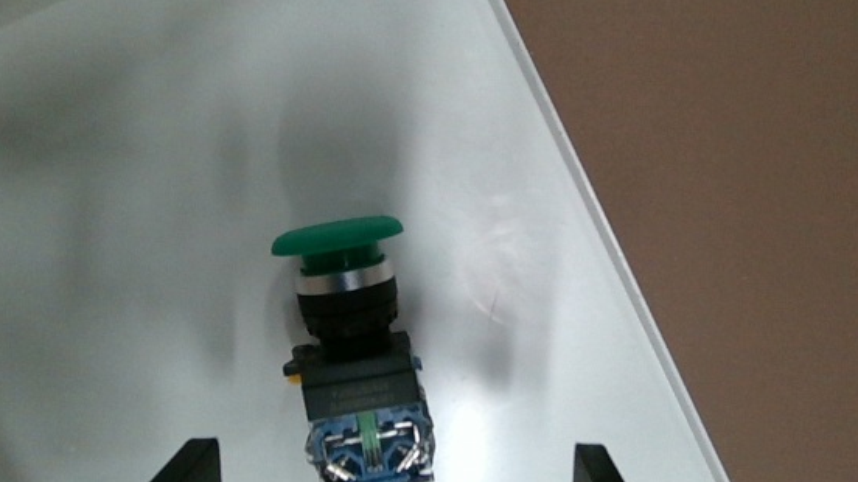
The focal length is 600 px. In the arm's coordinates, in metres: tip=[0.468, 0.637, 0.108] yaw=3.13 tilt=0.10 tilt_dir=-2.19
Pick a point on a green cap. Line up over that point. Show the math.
Green cap: pixel (339, 244)
Spot straight below the gripper: (402, 433)
Offset right in the image: about -0.019 m
Offset up in the image: about 0.057 m
Image right, in the arm's axes = (cos(yaw), sin(yaw)) = (cos(3.13), sin(3.13)) = (-1.000, 0.012)
Image up, in the arm's axes = (-sin(yaw), cos(yaw)) = (-0.012, -1.000)
Move = offset right * image right + offset up * image up = -0.019 * (-1.000, 0.012) + 0.057 * (-0.012, -1.000) = (0.018, -0.057) m
Target = tip + move = (0.468, 0.637) + (0.018, -0.057) = (0.486, 0.580) m
Distance to move = sqrt(0.018^2 + (-0.057)^2) = 0.060 m
Lined up before the move (within 0.02 m)? 0.060 >= 0.02, so no
